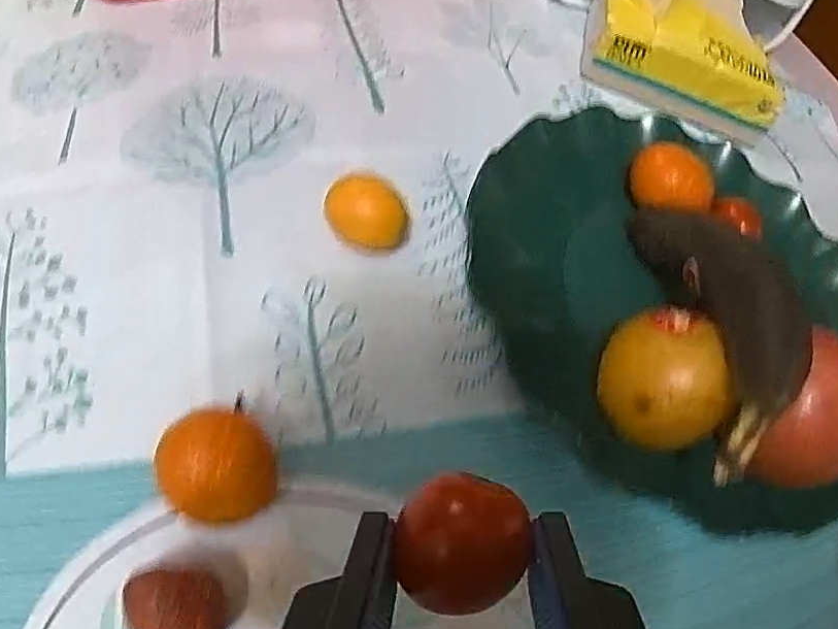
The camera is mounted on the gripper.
<question>Would taping a card over the left half of the image leave the green plate near (556, 272) mostly uncovered?</question>
<answer>Yes</answer>
<question>From the camera's view, which side of the orange fruit near (664, 174) should I push, left or right, to slide it away from the yellow fruit near (366, 211)?</question>
<answer>Left</answer>
<question>Between the claim that the yellow fruit near (366, 211) is further left than the orange fruit near (664, 174) and the claim that the orange fruit near (664, 174) is further left than the yellow fruit near (366, 211), which is mistaken, the first claim or the second claim?</question>
<answer>The second claim</answer>
<question>If the robot turned its wrist camera as little as possible so that the green plate near (556, 272) ended up dead centre, would it turn left or right?</question>
<answer>Right</answer>
